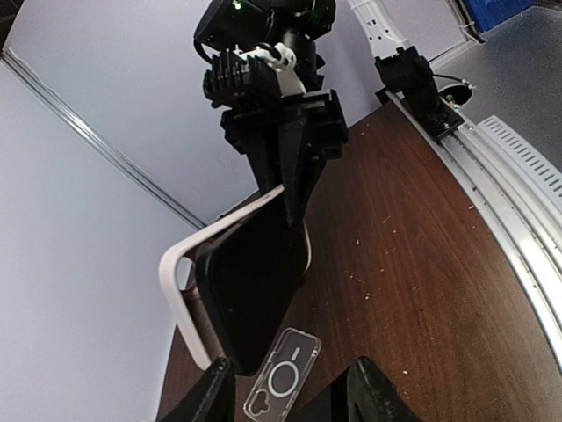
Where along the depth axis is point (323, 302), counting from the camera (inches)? 16.9 inches
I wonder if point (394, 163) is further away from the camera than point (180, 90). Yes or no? No
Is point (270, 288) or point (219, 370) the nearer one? Point (219, 370)
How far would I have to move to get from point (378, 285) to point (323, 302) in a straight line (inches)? 3.6 inches
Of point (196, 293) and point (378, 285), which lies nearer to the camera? Point (196, 293)
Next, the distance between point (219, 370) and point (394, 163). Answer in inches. 19.8 inches
